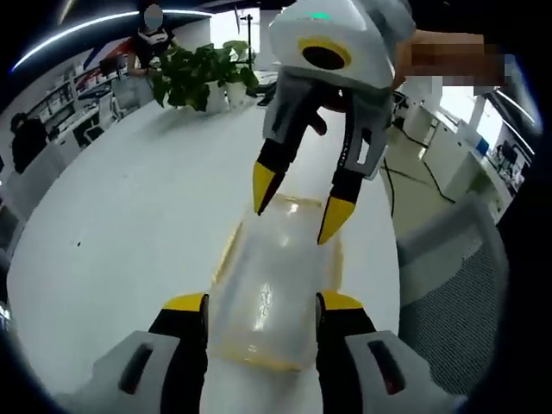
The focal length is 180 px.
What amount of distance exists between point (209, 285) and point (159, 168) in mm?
309

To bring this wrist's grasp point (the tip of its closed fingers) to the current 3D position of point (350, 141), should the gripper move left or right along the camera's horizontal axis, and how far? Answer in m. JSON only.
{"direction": "right", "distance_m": 0.060}

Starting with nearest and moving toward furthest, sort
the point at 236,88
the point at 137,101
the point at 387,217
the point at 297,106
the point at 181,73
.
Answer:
the point at 297,106, the point at 387,217, the point at 181,73, the point at 236,88, the point at 137,101

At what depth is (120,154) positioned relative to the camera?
429 millimetres

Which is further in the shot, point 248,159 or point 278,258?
point 248,159

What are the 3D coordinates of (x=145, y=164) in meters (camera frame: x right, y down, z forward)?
(-0.323, -0.115, 0.382)

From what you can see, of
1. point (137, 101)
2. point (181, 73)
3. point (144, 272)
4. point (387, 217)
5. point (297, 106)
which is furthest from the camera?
point (137, 101)

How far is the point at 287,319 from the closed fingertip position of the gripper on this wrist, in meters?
0.110

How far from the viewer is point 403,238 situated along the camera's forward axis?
0.862ft

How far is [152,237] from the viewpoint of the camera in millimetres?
253

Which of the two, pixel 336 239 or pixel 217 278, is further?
pixel 336 239

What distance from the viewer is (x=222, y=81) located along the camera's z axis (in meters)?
0.485

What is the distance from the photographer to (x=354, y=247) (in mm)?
260

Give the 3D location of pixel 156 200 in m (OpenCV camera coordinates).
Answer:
(-0.220, -0.016, 0.305)

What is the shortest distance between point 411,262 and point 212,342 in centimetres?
32.8

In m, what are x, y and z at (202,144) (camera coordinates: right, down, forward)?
(-0.177, -0.168, 0.434)

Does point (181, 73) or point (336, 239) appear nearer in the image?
point (336, 239)

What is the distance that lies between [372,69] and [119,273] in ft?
1.222

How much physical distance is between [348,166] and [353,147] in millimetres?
14

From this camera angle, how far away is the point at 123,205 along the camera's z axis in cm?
29.3

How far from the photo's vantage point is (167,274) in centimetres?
21.7

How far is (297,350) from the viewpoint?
165 millimetres

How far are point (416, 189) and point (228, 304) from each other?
2290 mm

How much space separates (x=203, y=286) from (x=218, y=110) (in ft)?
1.906

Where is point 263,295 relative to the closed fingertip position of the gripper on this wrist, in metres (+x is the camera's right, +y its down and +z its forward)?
(-0.006, 0.058, 0.087)

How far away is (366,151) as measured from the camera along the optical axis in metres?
0.453

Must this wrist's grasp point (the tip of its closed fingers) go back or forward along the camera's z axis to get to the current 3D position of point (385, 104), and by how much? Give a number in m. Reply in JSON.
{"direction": "back", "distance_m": 0.031}
